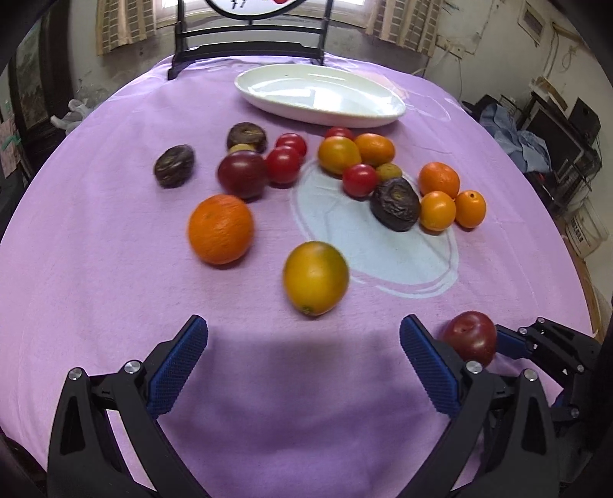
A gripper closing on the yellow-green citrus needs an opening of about 3.7 centimeters.
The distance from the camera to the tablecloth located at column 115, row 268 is 13.2 centimeters.
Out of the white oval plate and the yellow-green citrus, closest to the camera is the yellow-green citrus.
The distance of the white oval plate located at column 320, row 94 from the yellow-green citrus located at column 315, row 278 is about 33.4 centimeters.
